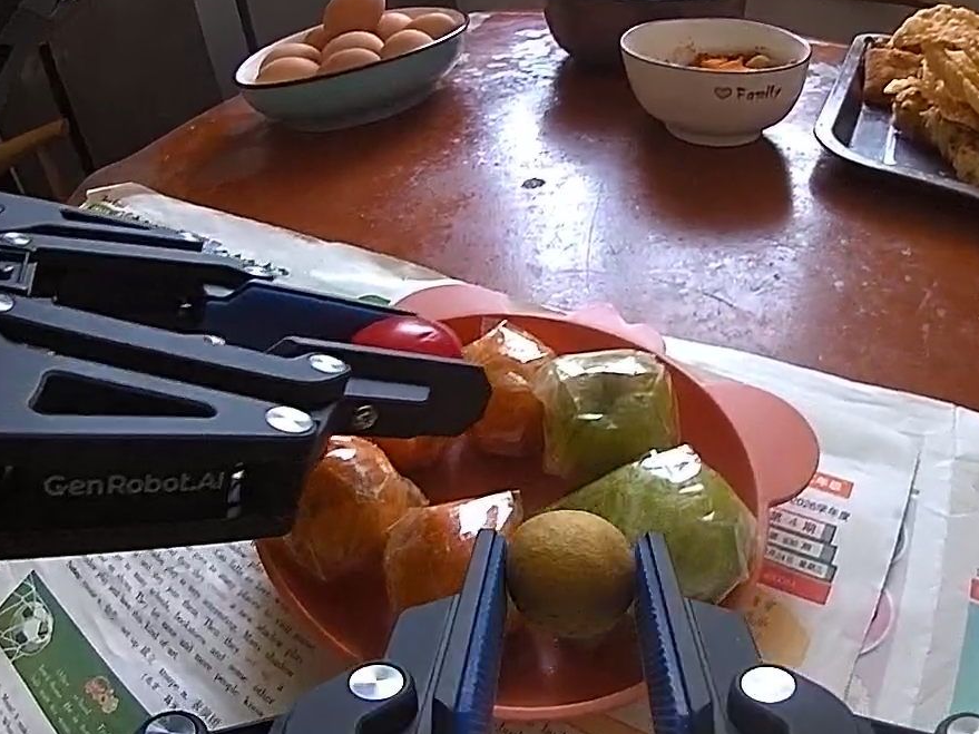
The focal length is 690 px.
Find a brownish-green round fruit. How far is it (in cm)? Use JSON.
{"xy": [569, 574], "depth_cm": 11.0}
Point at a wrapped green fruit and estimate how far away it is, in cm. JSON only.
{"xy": [673, 505], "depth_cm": 15.4}
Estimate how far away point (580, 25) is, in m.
0.448
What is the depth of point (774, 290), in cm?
28.4
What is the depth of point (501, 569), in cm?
11.1
